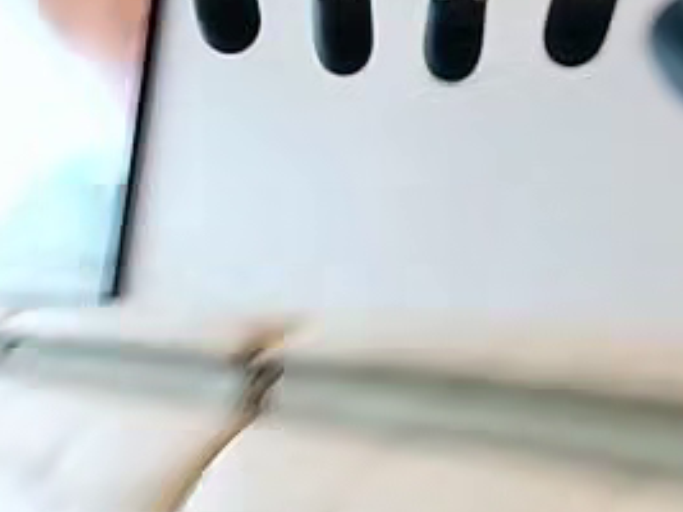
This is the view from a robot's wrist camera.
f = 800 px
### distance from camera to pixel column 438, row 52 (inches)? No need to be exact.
Pixel column 438, row 52 sits about 8 in away.

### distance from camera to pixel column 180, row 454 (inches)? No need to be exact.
Pixel column 180, row 454 sits about 35 in away.

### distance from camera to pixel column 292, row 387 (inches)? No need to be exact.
Pixel column 292, row 387 sits about 35 in away.

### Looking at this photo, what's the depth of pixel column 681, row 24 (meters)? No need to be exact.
Its depth is about 0.06 m.

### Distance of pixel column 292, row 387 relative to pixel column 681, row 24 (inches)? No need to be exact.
Just about 33 in.

